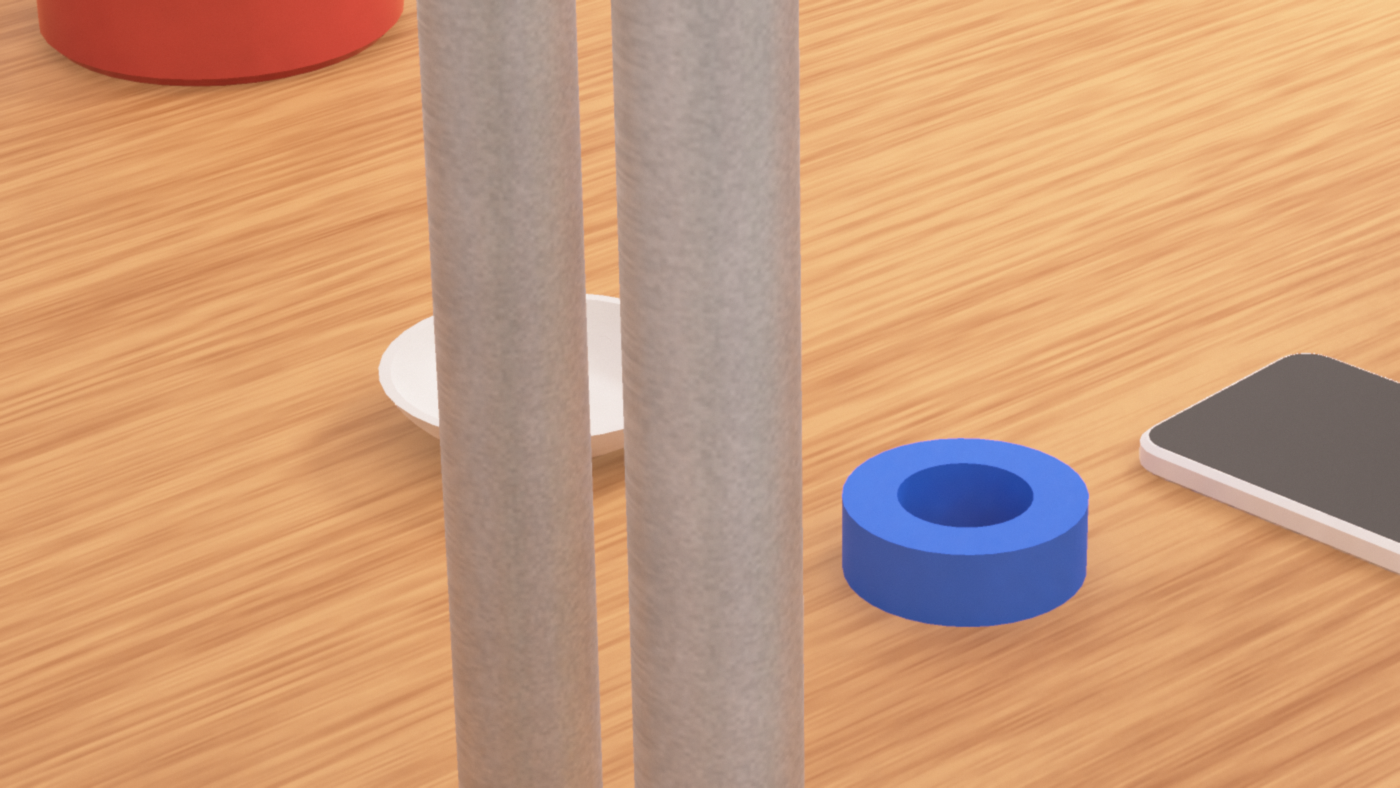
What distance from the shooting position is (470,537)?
70.0cm

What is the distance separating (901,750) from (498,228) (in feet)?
0.754

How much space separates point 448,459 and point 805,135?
1.580 feet

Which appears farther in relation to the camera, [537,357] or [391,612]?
[391,612]

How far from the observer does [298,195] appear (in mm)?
1132

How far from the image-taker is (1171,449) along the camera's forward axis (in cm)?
96.4

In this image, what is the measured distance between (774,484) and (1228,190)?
1.830 ft

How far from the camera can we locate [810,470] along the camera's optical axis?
0.975 m

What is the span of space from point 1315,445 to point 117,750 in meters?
0.303

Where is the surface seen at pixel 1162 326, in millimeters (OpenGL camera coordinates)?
(123, 18, -1045)

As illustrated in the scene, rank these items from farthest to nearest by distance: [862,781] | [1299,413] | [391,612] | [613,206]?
[613,206] → [1299,413] → [391,612] → [862,781]

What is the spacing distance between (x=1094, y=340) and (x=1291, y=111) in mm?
169

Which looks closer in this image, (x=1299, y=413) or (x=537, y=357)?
(x=537, y=357)

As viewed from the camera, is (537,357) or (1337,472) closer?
(537,357)

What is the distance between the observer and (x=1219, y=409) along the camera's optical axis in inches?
38.70

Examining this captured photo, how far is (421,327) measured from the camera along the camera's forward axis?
101.2 cm

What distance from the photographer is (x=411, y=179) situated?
1.141 metres

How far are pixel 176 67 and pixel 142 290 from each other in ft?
0.471

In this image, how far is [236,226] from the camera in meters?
1.113

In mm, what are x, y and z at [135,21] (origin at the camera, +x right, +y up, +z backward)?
(-172, 113, -1197)

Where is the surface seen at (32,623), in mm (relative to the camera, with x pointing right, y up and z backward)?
(-155, -53, -915)

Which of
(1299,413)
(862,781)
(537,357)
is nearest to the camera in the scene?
(537,357)

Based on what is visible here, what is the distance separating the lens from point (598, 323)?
1024mm
